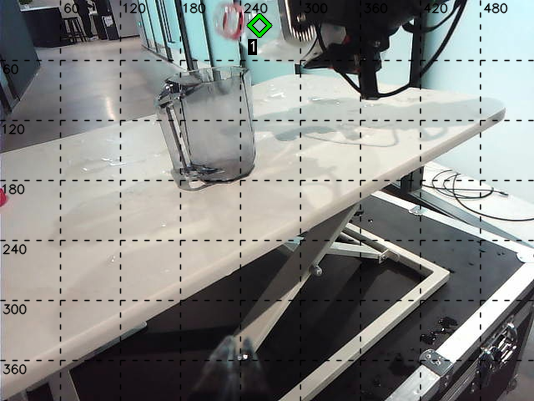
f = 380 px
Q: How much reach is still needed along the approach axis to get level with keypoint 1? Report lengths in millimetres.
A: Around 342mm
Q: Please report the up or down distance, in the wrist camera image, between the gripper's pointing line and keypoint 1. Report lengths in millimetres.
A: 50mm up
